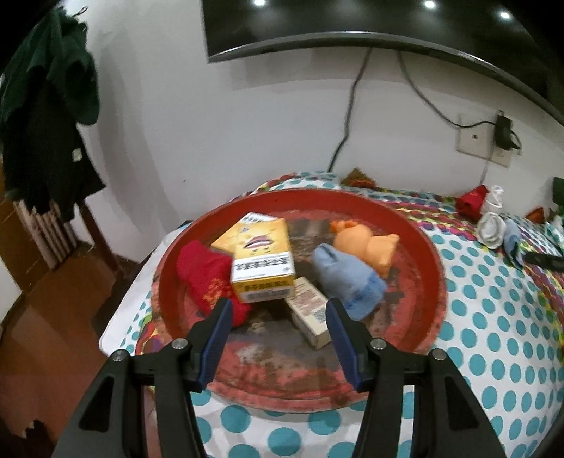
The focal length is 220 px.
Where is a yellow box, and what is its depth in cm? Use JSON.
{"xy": [263, 272], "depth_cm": 17.6}
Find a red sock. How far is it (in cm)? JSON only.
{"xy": [202, 269], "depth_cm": 20.7}
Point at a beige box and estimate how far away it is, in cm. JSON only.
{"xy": [308, 304], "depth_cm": 18.1}
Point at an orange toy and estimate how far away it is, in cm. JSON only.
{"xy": [353, 239], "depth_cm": 22.3}
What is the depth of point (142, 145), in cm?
60.8
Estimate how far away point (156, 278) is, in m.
0.21
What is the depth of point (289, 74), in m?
0.36
